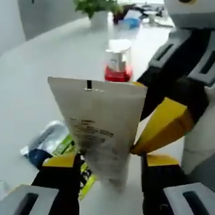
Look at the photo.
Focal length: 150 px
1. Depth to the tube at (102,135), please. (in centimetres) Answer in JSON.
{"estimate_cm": 9.7}
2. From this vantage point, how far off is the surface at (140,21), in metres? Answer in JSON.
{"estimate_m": 0.891}
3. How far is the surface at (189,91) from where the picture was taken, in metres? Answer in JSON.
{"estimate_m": 0.089}
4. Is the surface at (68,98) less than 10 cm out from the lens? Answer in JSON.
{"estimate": true}
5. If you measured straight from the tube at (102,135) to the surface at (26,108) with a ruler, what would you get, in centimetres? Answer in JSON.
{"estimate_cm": 33.8}
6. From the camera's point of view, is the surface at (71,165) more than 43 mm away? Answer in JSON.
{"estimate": true}
